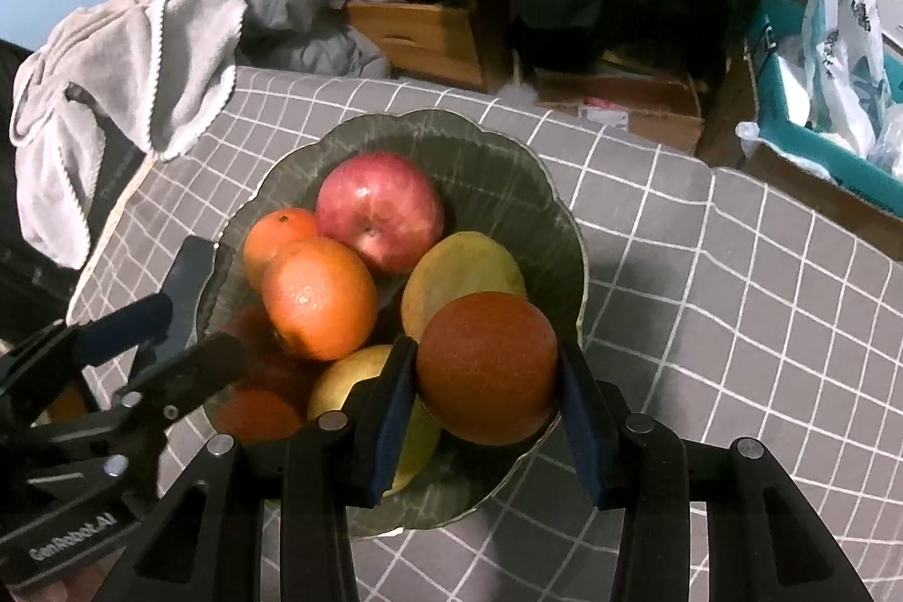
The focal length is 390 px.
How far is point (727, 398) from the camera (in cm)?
16.4
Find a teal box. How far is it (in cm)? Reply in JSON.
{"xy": [777, 19], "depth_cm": 31.4}
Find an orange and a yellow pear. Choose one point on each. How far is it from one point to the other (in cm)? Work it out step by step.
Orange: at (318, 290), depth ≈ 15.6 cm
Yellow pear: at (461, 264), depth ≈ 16.7 cm
Offset in the image plane ≈ 6.3 cm
Depth offset = 16.7 − 15.6 = 1.1 cm
Distance = √(offset in the image plane² + depth offset²) = √(6.3² + 1.1²) = 6.4 cm
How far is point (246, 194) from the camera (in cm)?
30.1
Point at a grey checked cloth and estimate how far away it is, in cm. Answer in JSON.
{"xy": [739, 316], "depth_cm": 17.9}
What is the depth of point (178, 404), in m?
0.082
